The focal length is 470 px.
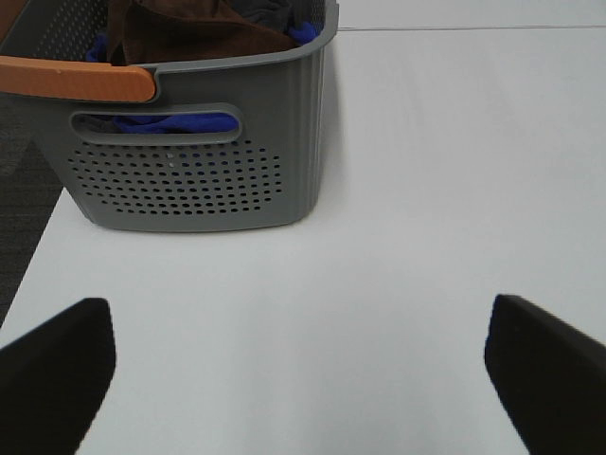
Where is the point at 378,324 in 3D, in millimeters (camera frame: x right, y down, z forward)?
(64, 98, 391)

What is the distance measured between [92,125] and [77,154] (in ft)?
0.084

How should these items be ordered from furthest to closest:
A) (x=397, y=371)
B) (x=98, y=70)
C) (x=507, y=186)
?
1. (x=507, y=186)
2. (x=397, y=371)
3. (x=98, y=70)

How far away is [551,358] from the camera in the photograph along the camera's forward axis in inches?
3.75

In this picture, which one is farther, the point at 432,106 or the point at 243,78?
the point at 432,106

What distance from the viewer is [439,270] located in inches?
16.73

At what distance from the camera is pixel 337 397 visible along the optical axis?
35.4cm

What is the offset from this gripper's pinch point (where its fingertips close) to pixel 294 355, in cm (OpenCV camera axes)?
(-0.5, 8.8, 25.6)

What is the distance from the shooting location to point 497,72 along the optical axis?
2.034ft

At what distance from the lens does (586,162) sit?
1.663 ft

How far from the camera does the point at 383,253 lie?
0.438 metres

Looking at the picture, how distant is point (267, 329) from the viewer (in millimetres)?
392

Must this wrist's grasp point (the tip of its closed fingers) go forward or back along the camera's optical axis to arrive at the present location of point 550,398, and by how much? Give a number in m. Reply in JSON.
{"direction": "back", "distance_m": 0.025}

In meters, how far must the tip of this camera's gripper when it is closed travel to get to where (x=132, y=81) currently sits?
0.237

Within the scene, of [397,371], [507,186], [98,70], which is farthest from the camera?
[507,186]

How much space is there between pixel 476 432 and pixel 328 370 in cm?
11.3

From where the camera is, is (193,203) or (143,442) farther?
(193,203)

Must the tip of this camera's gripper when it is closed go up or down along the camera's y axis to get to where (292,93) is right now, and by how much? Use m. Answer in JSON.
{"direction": "up", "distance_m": 0.112}

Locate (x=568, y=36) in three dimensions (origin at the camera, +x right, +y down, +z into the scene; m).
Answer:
(0.380, -0.242, 0.671)

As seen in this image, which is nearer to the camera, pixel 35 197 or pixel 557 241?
pixel 557 241

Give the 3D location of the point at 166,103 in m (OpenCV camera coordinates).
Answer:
(-0.092, -0.071, 0.322)

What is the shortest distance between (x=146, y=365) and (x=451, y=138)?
39.6cm

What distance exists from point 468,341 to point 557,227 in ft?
0.524

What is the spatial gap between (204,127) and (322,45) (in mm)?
124

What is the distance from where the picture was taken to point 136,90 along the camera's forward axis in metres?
0.305

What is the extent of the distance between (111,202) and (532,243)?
38.8 centimetres

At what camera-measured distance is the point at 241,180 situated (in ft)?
1.298
